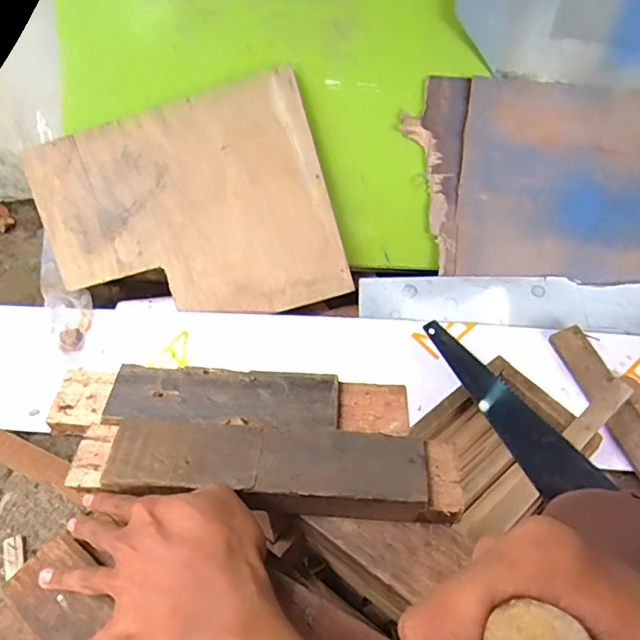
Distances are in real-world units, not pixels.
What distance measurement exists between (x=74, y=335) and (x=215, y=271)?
27.3cm

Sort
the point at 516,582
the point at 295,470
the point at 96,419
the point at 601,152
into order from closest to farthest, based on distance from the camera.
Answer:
the point at 516,582 → the point at 295,470 → the point at 96,419 → the point at 601,152

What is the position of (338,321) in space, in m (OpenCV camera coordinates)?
(0.032, 0.002, 0.944)

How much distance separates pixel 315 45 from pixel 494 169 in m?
0.38

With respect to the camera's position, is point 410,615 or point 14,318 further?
point 14,318

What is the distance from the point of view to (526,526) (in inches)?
6.54

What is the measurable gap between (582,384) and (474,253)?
28.5cm

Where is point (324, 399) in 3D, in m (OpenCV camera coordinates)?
(0.004, 0.067, 0.452)

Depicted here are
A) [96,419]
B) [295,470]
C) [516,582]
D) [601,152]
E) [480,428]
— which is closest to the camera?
[516,582]

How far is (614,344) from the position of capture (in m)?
0.90

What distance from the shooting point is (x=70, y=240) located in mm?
968

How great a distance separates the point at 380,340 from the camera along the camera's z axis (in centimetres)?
92.7

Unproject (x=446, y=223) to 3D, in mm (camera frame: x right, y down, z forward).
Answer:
(229, -175, 962)

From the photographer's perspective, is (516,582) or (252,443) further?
(252,443)

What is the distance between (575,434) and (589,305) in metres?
0.29

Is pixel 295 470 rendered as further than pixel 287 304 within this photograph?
No

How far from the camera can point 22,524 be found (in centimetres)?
80.5

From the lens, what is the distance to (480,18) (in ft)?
3.77

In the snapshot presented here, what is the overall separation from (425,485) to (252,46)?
83.2 cm

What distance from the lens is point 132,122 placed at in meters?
0.91

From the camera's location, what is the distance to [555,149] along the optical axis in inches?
36.27

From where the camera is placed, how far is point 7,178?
49.08 inches

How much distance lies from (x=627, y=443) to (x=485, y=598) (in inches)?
30.99
